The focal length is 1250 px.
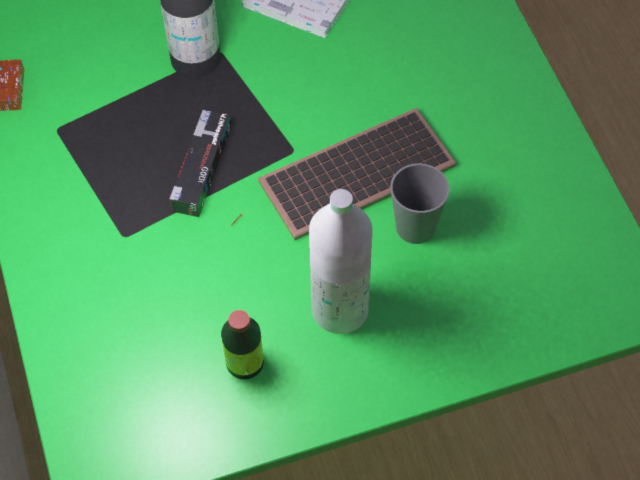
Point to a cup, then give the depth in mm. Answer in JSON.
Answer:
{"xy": [418, 196], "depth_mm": 1985}

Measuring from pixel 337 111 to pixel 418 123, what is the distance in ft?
0.465

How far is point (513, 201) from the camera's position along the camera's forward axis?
202.7cm

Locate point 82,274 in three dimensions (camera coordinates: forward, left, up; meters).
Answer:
(1.963, 0.374, -0.054)

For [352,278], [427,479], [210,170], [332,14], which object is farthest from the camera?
[427,479]

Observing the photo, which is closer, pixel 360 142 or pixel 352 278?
pixel 352 278

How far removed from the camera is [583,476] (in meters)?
2.677

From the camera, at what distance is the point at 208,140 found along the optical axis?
2.048 metres

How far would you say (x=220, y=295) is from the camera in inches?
76.42

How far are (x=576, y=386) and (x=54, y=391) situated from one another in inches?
52.97

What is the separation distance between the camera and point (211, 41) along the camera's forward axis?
210.8 centimetres

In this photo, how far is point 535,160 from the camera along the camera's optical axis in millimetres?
2068

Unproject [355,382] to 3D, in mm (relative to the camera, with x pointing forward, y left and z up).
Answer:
(1862, -53, -213)

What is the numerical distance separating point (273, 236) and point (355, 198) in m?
0.146

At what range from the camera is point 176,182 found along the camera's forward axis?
200.5 cm

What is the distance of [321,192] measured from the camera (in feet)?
6.623

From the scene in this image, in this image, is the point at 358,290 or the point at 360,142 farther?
the point at 360,142

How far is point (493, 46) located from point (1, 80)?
2.803 feet
